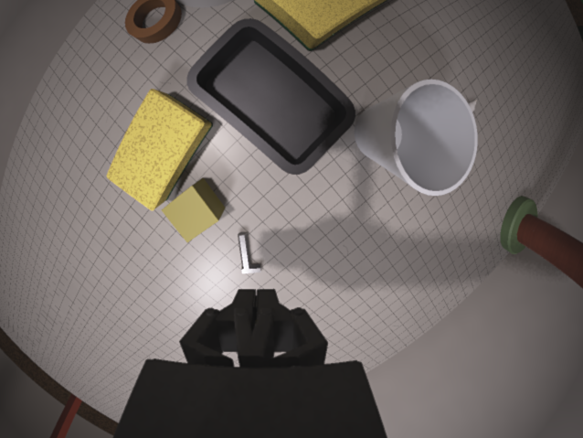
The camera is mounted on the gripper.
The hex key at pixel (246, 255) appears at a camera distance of 23.1 centimetres.
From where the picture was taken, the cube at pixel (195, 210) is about 18.3 centimetres away.
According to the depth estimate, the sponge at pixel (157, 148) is 16.3 centimetres from the camera.
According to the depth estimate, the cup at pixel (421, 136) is 18.3 centimetres from the camera.
